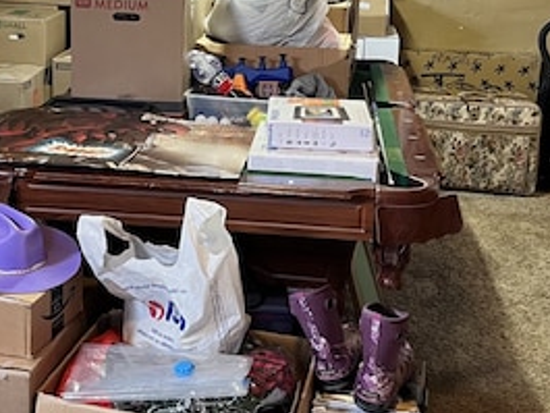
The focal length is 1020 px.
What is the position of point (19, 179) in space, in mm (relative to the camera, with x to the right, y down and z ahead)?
(-632, -66, 2494)

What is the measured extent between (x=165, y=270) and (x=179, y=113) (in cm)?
89

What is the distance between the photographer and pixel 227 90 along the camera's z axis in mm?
3248

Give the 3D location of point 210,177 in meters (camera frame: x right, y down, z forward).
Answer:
(-0.15, -0.07, 2.44)

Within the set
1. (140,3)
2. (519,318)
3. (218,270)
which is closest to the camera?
(218,270)

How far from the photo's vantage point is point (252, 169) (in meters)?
2.50

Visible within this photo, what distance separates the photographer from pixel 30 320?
227 centimetres

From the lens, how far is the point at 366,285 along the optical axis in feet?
11.7

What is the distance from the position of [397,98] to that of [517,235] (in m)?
1.50

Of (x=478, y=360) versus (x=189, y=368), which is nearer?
(x=189, y=368)

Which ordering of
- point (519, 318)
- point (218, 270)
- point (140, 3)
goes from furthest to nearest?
1. point (519, 318)
2. point (140, 3)
3. point (218, 270)

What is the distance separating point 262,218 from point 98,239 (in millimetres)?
389

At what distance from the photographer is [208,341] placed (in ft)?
7.86

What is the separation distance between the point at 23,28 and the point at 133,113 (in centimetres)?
203

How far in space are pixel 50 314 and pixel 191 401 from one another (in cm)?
39

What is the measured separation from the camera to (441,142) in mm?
5330

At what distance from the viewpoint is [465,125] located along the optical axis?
17.4ft

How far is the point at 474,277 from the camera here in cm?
421

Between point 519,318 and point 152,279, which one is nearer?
point 152,279

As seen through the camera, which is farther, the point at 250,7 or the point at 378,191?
the point at 250,7

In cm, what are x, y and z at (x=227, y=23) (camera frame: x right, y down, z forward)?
(-17, -63, 349)

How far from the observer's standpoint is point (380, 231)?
238cm

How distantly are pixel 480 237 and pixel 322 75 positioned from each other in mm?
1589
